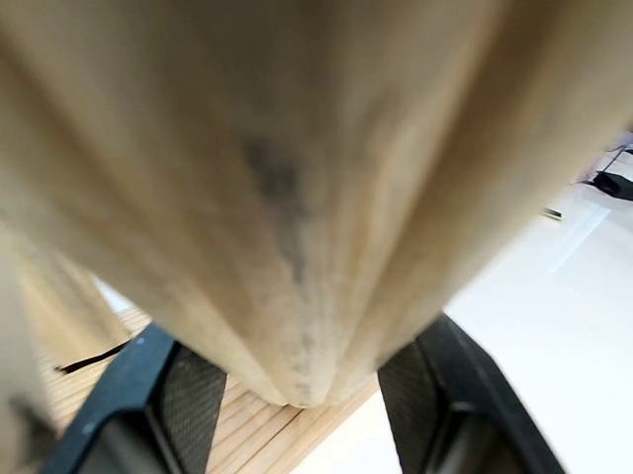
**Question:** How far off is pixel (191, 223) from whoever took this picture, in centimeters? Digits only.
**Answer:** 4.4

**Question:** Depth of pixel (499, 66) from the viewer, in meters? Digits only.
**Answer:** 0.036

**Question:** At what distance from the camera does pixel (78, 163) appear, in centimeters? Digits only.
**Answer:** 3.9

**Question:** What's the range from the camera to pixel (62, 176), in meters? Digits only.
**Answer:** 0.040

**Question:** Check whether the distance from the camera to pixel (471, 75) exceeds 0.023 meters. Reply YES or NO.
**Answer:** YES

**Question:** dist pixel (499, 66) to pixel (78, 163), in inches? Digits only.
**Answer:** 2.1

